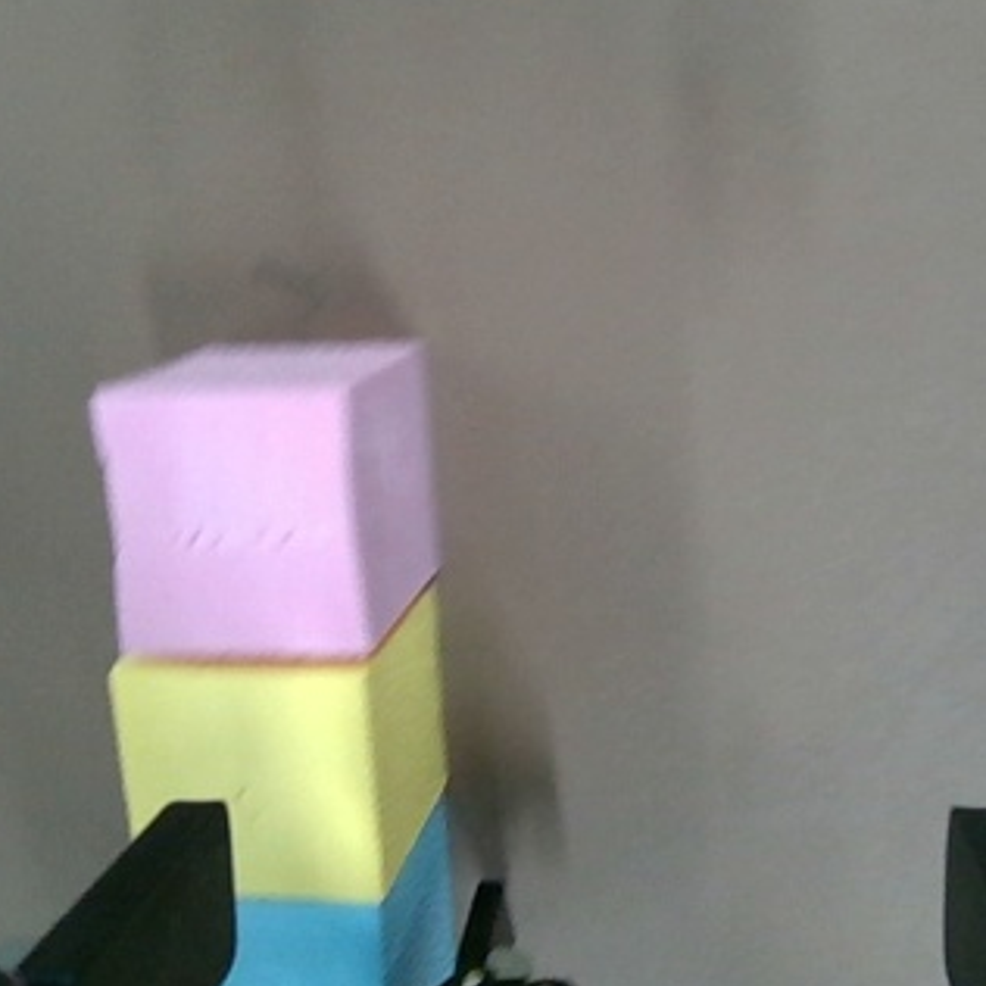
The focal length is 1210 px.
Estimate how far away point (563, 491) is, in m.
0.326
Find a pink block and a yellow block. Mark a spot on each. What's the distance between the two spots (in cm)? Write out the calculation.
Pink block: at (263, 466), depth ~ 26.9 cm
Yellow block: at (319, 750), depth ~ 28.2 cm
Difference across the image ~ 6.7 cm
Depth difference = 28.2 - 26.9 = 1.3 cm
Distance = sqrt(difference across the image**2 + depth difference**2) = sqrt(6.7**2 + 1.3**2) = 6.8 cm
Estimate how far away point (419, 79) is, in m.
0.306
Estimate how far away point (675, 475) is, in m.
0.322
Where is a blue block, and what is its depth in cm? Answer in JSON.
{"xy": [319, 968], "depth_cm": 29.2}
